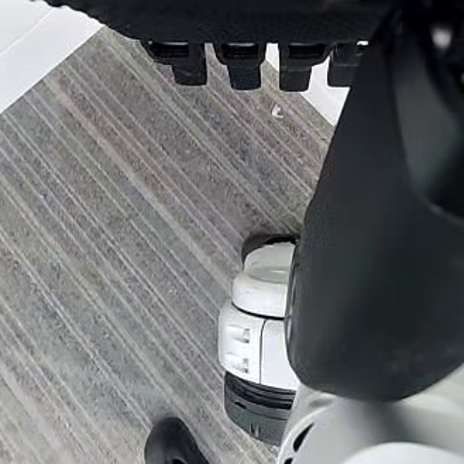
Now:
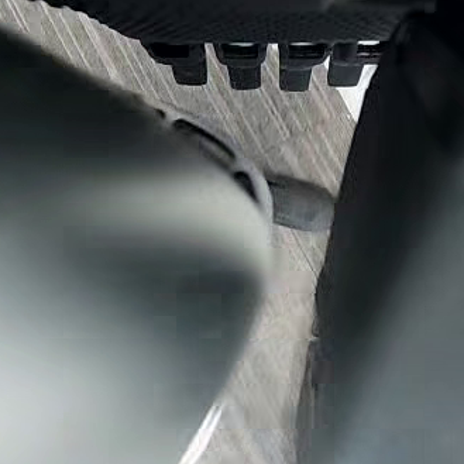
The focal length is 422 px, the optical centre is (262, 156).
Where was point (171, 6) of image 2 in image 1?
on the gripper
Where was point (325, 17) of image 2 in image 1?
on the gripper
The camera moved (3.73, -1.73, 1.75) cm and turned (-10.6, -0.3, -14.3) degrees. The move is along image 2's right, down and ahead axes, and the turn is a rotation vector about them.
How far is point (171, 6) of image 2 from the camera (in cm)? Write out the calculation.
Same point in image 1: it moves with the camera, so can't triangulate
Estimated depth ≈ 6.4 cm
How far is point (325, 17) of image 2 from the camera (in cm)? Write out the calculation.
Same point in image 1: it moves with the camera, so can't triangulate
Estimated depth ≈ 6.2 cm
